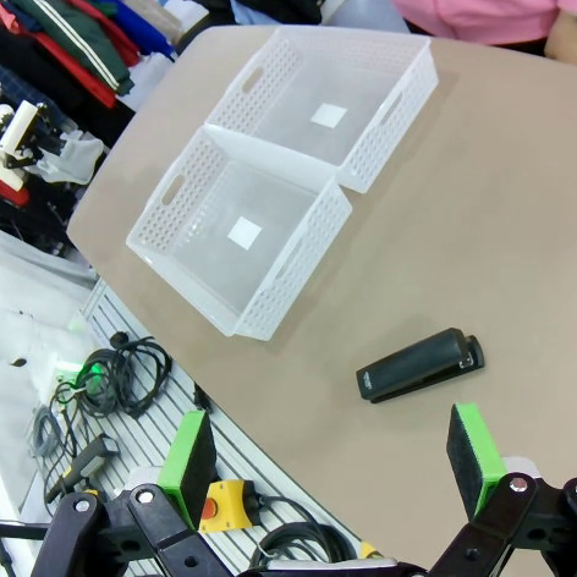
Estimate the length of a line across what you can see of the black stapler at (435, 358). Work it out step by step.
Actual size ~ 12.1 cm
Edges: (359, 385), (479, 343)
Size in the image = sqrt((479 - 359)**2 + (385 - 343)**2) = 127 px
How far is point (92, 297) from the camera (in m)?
1.009
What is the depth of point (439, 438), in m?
0.398
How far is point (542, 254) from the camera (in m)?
0.405
